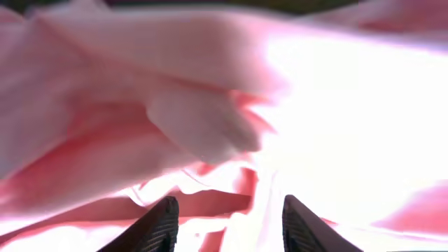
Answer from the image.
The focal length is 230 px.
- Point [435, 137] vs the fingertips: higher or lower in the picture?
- Higher
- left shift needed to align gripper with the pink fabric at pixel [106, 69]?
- Yes
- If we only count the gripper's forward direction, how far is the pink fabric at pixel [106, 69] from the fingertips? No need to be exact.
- 5 centimetres
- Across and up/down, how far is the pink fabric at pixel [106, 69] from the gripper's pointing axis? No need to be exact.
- 6 centimetres left; 5 centimetres up
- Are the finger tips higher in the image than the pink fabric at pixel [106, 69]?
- No
